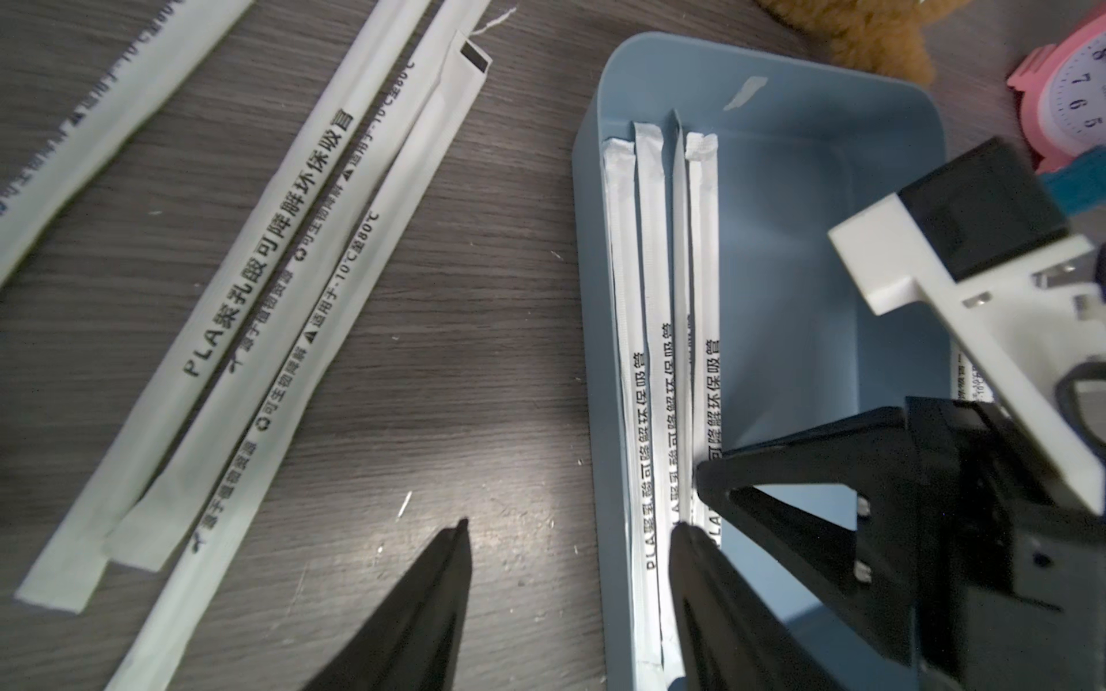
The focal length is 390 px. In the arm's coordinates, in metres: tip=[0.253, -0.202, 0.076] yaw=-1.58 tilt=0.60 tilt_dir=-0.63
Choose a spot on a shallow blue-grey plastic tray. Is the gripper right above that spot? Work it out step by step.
Shallow blue-grey plastic tray: pixel (835, 135)
Spot straight below the gripper: (503, 472)
Error right in the picture ≈ 0.171 m
Error up in the picture ≈ 0.148 m
Picture right, in the arm's axes = (cos(yaw), sin(yaw)) = (cos(-1.58), sin(-1.58)) = (-0.009, -1.000)
Picture up, in the arm's axes = (-sin(yaw), cos(yaw)) = (1.000, -0.009)
Move = error right × picture right + error up × picture up = 0.171 × (-0.009, -1.000) + 0.148 × (1.000, -0.009) = (0.146, -0.172) m
Target = tip + move = (0.253, -0.202) + (0.146, -0.172) = (0.399, -0.374) m
Length of the move = √(0.146² + (-0.172)²) = 0.226 m
Lined up (within 0.02 m)? 0.226 ≥ 0.02, so no
